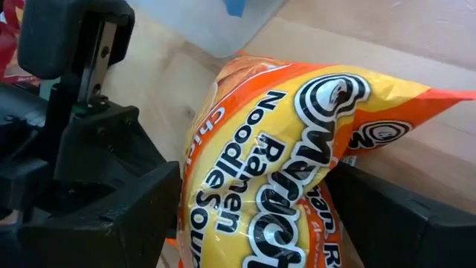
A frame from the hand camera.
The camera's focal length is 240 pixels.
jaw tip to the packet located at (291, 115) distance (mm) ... 44
